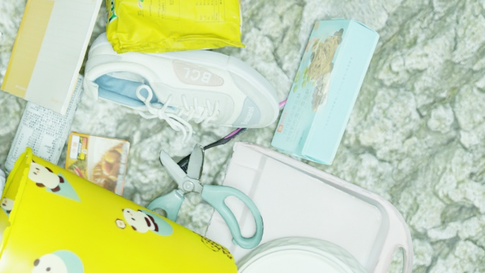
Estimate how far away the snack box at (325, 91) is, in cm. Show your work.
Edges: (351, 19), (300, 159)
Real size ≈ 18.6 cm
Apparent size = √((351 − 300)² + (159 − 19)²) = 149 px
Focal length ≈ 620 px
Distance = focal length × real size / apparent size = 620 × 18.6 / 149 = 77.4 cm
